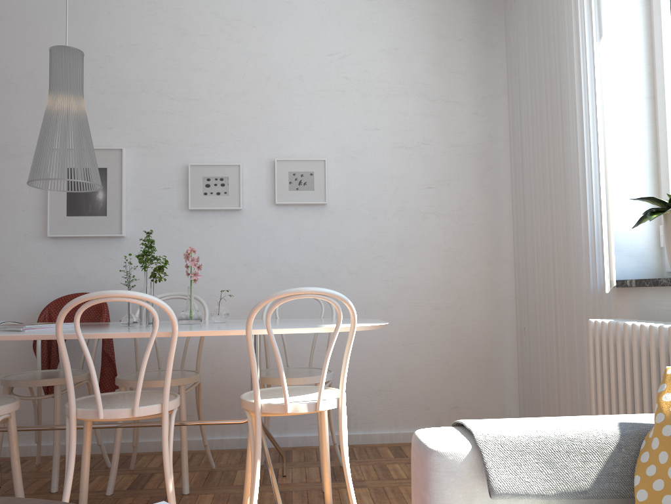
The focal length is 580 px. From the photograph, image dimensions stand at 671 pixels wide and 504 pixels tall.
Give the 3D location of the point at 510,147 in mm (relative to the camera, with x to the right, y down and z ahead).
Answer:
(1036, -674, 3434)

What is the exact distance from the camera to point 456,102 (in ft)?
12.0

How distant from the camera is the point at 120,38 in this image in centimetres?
351

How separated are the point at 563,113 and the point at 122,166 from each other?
2438 millimetres

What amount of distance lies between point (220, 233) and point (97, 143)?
0.91m

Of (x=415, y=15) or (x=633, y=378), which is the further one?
(x=415, y=15)

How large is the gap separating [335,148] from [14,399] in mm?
2195

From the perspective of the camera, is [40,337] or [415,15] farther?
[415,15]

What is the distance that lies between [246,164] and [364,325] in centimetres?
165

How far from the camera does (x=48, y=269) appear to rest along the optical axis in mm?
3401

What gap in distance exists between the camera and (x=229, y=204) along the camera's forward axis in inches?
136

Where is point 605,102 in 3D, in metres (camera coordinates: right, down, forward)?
(1.14, -0.67, 2.45)

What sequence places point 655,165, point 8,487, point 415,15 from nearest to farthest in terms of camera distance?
point 655,165 < point 8,487 < point 415,15

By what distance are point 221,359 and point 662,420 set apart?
2.69 m

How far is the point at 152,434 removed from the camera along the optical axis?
339 cm

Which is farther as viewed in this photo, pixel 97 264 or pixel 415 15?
pixel 415 15

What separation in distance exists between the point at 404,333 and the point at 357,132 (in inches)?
49.8

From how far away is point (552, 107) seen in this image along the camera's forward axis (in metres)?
2.88

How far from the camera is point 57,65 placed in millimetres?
2436

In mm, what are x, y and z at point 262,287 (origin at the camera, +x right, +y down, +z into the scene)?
(-439, 150, 3489)

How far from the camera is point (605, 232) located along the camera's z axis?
242 centimetres

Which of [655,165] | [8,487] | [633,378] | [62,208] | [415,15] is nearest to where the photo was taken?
[633,378]

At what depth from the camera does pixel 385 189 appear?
3578 mm
